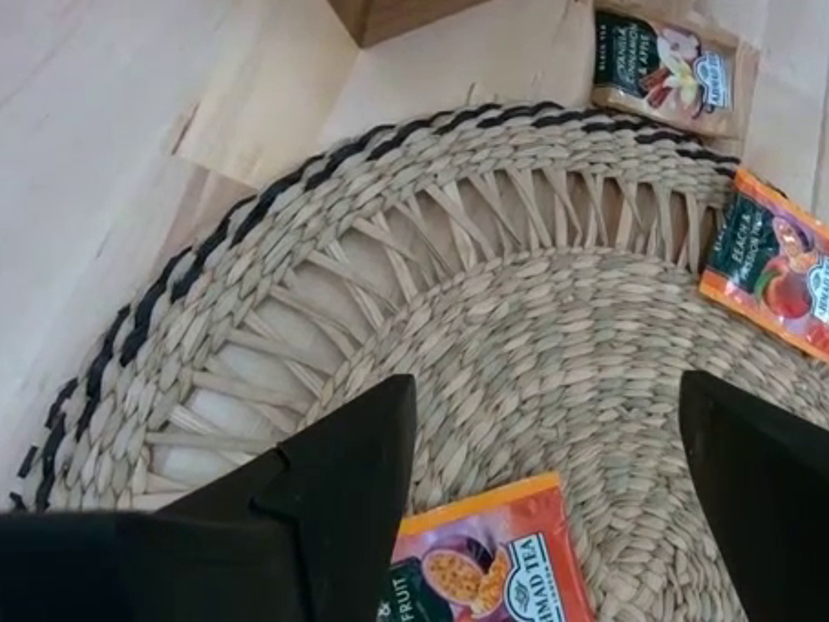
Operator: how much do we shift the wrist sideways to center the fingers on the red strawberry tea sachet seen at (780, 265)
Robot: 111 millimetres to the right
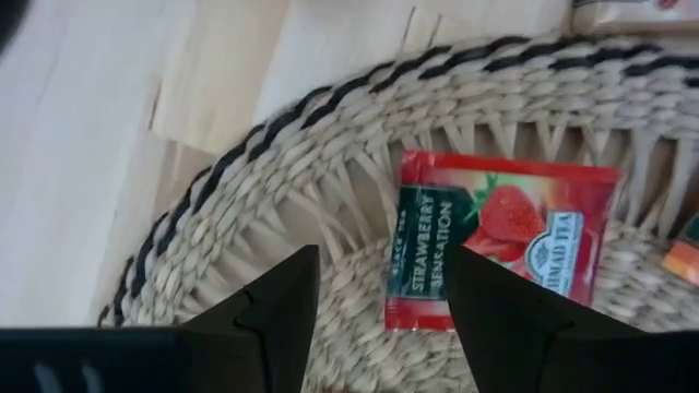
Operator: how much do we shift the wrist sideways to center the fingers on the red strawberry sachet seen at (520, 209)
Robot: 49 millimetres to the right
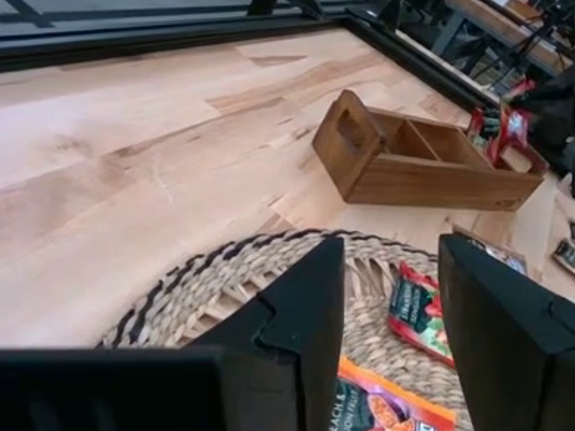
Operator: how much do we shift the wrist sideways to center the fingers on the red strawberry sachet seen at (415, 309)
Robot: 31 millimetres to the right
